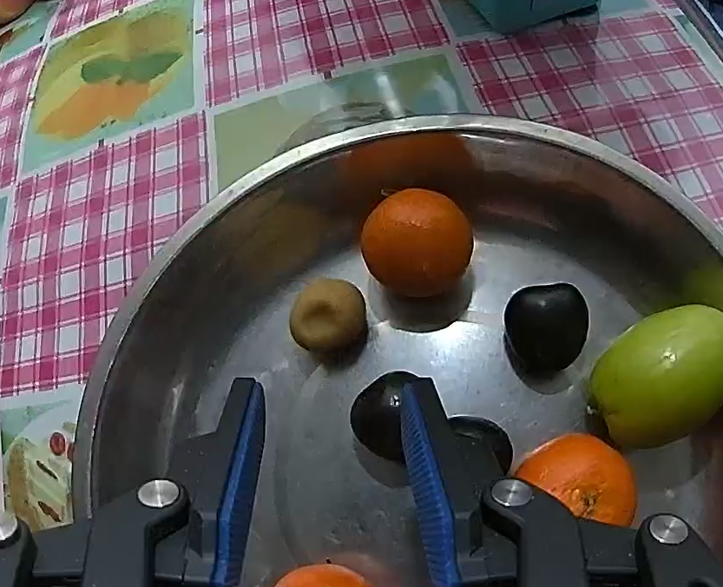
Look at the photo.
Range to the steel bowl at pixel (x=158, y=304) (cm)? No need to be exact. Reply in plain English.
Roughly 17cm.
Estimate the true distance between the steel bowl at pixel (x=158, y=304) and the dark plum at pixel (x=381, y=414). In cm, please. No need to be exact. Reply in plain English.
Just about 8cm.
Can you tell how far the dark plum at pixel (x=381, y=414) is from the camera (cm)? No need to be exact. Reply in plain English.
16cm, roughly.
What is the distance between the camera and the spot at (x=4, y=374) (cm)? No need to be exact. Reply in plain English.
That's 21cm.
If you stretched a string from the spot at (x=144, y=555) straight to the spot at (x=4, y=374), how long would it be (cm)? No need to be exact. Reply in plain English.
The distance is about 20cm.
Find the difference in distance from the camera, the spot at (x=590, y=231) versus the spot at (x=657, y=540). In cm, please. No need to be exact. Reply in plain English.
About 11cm.
What is the Euclidean distance between the spot at (x=660, y=16) and the spot at (x=590, y=231) (cm)? No need to be exact. Reply in plain English.
Approximately 15cm.
